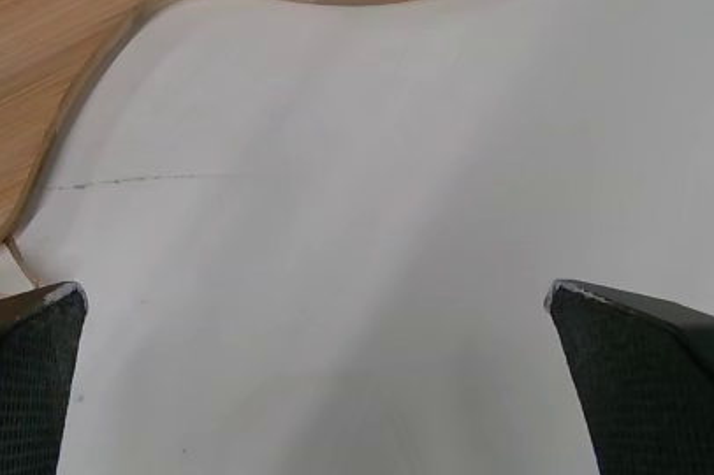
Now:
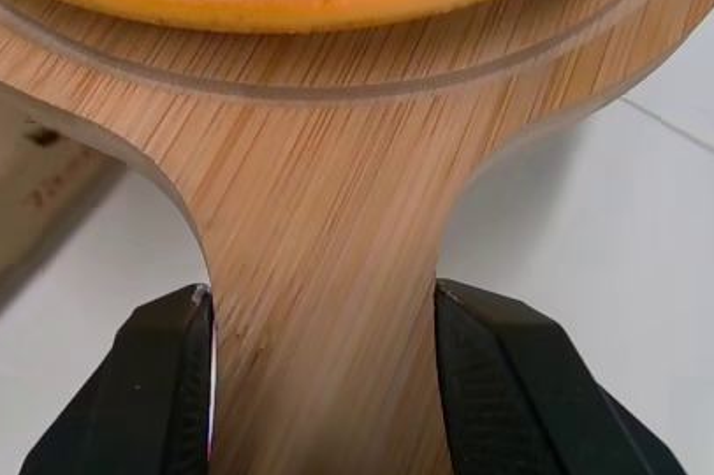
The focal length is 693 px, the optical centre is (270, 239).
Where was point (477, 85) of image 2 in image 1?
moved
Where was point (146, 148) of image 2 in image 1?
moved
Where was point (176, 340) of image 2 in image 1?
on the gripper
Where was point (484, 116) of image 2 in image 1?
moved
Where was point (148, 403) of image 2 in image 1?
on the gripper
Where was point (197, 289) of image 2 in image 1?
on the gripper
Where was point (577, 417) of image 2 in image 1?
on the gripper
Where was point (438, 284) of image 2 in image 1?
on the gripper
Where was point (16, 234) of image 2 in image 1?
out of view
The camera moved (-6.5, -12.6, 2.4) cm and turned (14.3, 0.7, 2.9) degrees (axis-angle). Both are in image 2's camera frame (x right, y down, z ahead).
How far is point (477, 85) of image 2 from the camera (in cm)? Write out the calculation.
Match in image 1: it moved, so can't triangulate
Estimated depth ≈ 11.1 cm
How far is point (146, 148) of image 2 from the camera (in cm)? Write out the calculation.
Match in image 1: it moved, so can't triangulate
Estimated depth ≈ 10.7 cm
